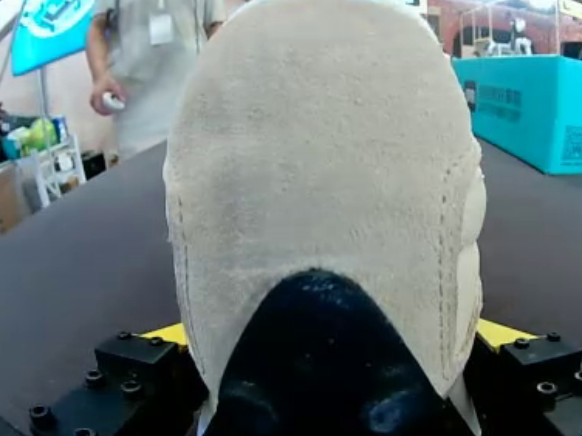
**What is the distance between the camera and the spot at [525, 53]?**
Close to 299.5 cm.

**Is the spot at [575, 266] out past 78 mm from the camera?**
Yes.

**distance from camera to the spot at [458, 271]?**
Maybe 5.7 cm.

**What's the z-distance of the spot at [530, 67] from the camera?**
Close to 28.5 cm.

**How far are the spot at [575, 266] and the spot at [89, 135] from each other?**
approx 328.9 cm

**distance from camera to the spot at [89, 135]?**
256.2 cm, roughly.

